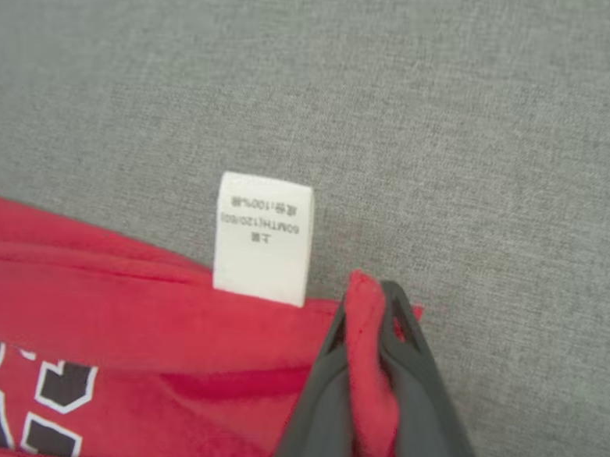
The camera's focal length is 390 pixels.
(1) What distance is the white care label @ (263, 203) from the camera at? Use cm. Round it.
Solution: approximately 10 cm
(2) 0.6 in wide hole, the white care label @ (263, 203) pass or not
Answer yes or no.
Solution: no
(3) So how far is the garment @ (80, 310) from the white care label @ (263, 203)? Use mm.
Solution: approximately 102 mm
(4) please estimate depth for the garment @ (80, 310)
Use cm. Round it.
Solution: approximately 15 cm
